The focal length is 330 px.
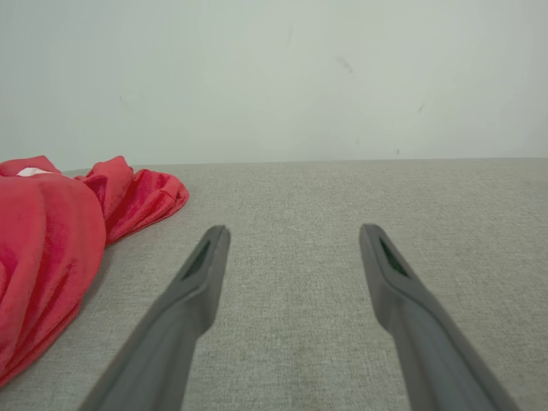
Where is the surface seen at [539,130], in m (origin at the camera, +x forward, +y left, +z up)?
(0.659, -0.565, 0.158)

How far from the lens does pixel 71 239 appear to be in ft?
0.71

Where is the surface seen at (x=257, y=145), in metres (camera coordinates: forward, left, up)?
(0.674, 0.033, 0.123)

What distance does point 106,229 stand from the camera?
268 millimetres

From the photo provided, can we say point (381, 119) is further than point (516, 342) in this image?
Yes

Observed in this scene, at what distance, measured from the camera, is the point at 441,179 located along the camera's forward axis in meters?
0.36

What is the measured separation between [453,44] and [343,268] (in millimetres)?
545

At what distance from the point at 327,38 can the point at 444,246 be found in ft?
1.47

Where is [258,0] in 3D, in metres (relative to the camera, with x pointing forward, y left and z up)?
(0.529, 0.026, 0.344)

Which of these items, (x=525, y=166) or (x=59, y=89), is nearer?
(x=525, y=166)

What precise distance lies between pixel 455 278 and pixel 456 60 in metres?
0.52

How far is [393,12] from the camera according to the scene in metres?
0.54

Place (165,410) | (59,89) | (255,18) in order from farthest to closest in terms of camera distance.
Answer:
1. (59,89)
2. (255,18)
3. (165,410)

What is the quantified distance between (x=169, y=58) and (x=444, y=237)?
1.767 feet

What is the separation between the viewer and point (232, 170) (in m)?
0.40

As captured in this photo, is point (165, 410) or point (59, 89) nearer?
point (165, 410)

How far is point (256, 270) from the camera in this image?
0.24 m

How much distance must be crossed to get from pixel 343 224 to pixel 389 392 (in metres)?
0.14

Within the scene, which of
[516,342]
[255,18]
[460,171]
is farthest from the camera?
[255,18]

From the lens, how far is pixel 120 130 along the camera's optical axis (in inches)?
25.80

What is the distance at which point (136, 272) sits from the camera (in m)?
0.25

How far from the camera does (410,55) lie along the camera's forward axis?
577 millimetres

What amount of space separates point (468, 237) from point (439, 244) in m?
0.03
